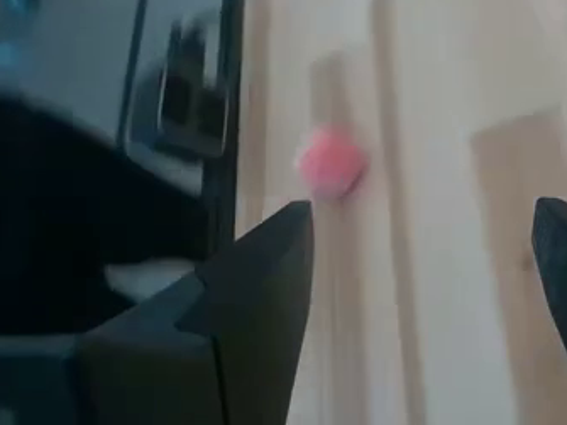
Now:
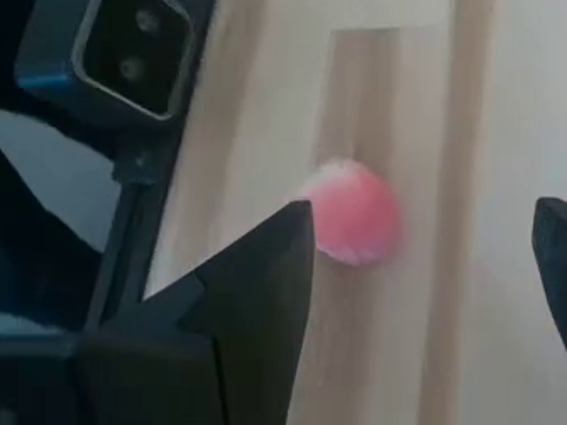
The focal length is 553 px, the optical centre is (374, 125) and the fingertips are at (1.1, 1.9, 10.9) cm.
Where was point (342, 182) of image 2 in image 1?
[321, 138]
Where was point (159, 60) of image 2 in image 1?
[211, 118]
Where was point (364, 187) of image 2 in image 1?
[334, 137]
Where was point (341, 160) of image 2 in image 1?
[320, 128]
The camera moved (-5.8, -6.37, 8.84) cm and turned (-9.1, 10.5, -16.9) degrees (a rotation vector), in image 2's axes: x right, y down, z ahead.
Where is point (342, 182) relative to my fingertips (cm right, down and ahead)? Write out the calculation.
Same point in image 1: (321, 138)
Lens distortion: small
With the camera's turn undone = (321, 138) rotated by (9.1, -10.5, 16.9) degrees = (227, 17)
Disparity in y = 17 - 182 = -165 px
Pixels from centre = 17 - 125 = -108 px
Depth = (focal length * move down - pixels from centre * move ahead) / disparity = (553 * (-6.37) - (-108) * 8.84) / (-165) = (-3522.61 - (-954.72)) / (-165) = -2567.89 / (-165) = 15.6 cm
Right of the camera = (x - centre x) * depth / focal length = (342 - 374) * 15.6 / 553 = -0.9 cm
Down from the camera = (y - centre y) * depth / focal length = (182 - 125) * 15.6 / 553 = 1.6 cm
Offset = (right, down, depth) - fingertips = (-0.9, 1.6, 15.6) - (1.1, 1.9, 10.9) = (-2.0, -0.3, 4.7) cm
Is that point where the fingertips would close? no
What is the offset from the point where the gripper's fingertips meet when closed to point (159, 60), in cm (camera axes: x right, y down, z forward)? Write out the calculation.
Same point in image 1: (211, 118)
Lens distortion: small
With the camera's turn undone = (211, 118) rotated by (9.1, -10.5, 16.9) degrees = (113, -42)
Disparity in y = -42 - 60 = -102 px
Pixels from centre = -42 - 125 = -167 px
Depth = (focal length * move down - pixels from centre * move ahead) / disparity = (553 * (-6.37) - (-167) * 8.84) / (-102) = (-3522.61 - (-1476.28)) / (-102) = -2046.33 / (-102) = 20.1 cm
Right of the camera = (x - centre x) * depth / focal length = (159 - 374) * 20.1 / 553 = -7.8 cm
Down from the camera = (y - centre y) * depth / focal length = (60 - 125) * 20.1 / 553 = -2.4 cm
Offset = (right, down, depth) - fingertips = (-7.8, -2.4, 20.1) - (1.1, 1.9, 10.9) = (-8.9, -4.3, 9.2) cm
Is that point where the fingertips would close? no
